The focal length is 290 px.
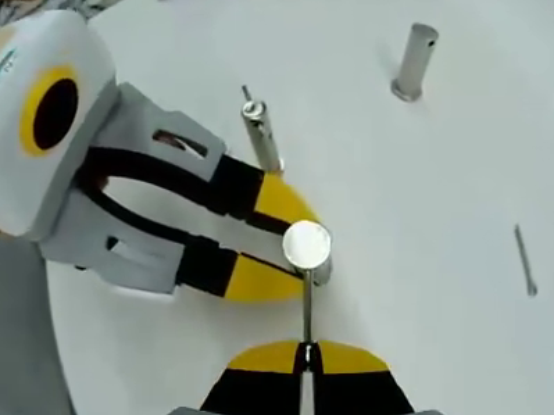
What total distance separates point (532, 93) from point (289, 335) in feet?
1.049

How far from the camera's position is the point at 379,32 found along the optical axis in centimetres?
24.3

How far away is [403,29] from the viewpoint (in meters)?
0.243

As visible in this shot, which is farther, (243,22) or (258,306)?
(243,22)

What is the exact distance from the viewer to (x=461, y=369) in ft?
0.444

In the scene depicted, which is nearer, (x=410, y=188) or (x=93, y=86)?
(x=93, y=86)

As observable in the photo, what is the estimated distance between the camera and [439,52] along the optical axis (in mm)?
227

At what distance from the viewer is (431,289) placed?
15.7cm

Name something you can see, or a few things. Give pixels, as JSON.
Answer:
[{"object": "thin cotter pin", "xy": [307, 315]}]

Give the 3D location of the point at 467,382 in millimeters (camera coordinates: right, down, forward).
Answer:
(116, 110, 131)

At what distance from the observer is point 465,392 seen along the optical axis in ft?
0.423

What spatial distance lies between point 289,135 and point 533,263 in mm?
206

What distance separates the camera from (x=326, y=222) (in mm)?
182

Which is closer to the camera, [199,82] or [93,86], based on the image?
[93,86]

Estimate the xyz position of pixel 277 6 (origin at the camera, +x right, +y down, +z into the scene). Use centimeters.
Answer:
(-0.5, -22.8, 27.8)

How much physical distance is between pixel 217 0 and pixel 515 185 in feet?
1.250

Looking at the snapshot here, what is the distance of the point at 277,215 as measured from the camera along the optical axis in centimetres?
13.3

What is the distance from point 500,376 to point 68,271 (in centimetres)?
33.0
